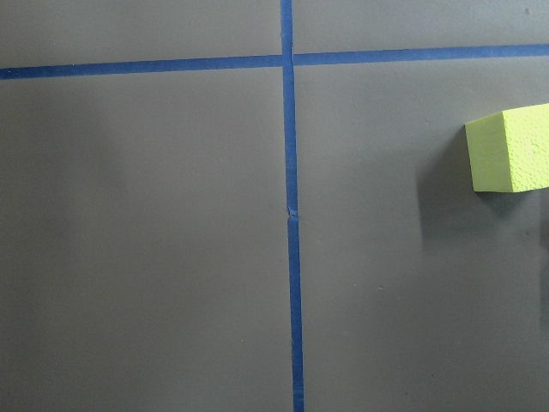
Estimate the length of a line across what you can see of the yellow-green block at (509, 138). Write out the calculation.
Real size ≈ 5.9 cm
Edge pixels: (506, 110), (517, 191)
Size in pixels = √((517 - 506)² + (191 - 110)²) = 82 px
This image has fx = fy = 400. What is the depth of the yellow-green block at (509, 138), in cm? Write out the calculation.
Distance from the camera = focal length × real size / size in pixels = 400 × 5.9 / 82 = 28.8 cm
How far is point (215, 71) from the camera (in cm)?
34.4
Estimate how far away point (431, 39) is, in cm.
33.8
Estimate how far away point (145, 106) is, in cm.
34.7
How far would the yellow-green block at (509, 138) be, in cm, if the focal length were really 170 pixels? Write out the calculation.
Distance from the camera = focal length × real size / size in pixels = 170 × 5.9 / 82 = 12.2 cm
